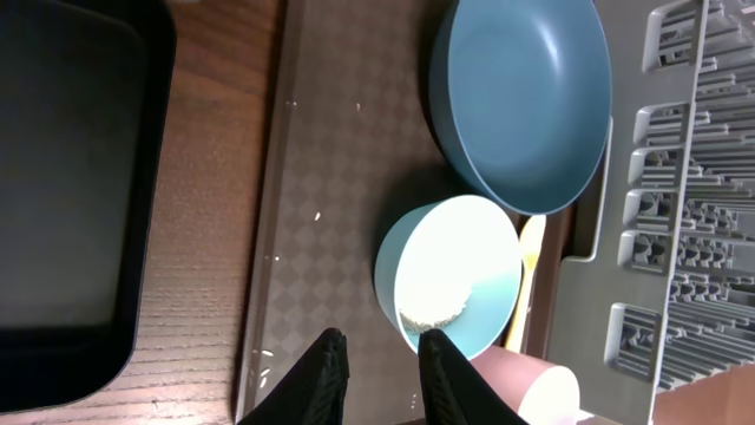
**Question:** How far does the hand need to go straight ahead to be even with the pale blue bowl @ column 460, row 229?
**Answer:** 186 mm

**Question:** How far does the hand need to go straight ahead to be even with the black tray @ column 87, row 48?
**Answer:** 130 mm

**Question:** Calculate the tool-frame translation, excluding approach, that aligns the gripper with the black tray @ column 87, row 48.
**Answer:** 142 mm to the left / 63 mm up

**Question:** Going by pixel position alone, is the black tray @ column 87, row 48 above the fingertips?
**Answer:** yes

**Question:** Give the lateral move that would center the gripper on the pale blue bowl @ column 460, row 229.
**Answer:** 62 mm to the right

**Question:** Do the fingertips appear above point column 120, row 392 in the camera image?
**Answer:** yes

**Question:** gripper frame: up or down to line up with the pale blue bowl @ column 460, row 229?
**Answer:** down

